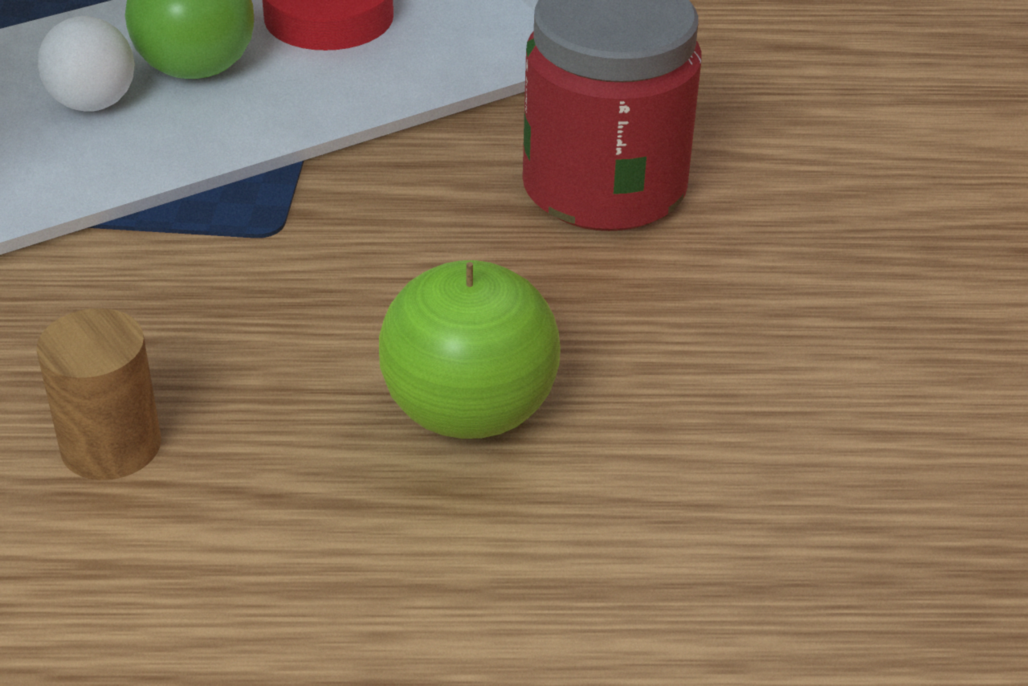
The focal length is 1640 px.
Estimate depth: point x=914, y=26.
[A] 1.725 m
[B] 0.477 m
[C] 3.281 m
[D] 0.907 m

[D]

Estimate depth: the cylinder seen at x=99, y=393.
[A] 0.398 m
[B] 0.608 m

[B]

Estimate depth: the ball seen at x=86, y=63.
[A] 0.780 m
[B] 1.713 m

[A]

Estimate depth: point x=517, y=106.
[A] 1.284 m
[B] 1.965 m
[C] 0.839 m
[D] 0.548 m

[C]

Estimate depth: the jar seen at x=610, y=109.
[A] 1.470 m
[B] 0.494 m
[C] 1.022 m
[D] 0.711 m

[D]

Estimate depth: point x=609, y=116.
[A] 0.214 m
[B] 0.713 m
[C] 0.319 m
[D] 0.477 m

[B]

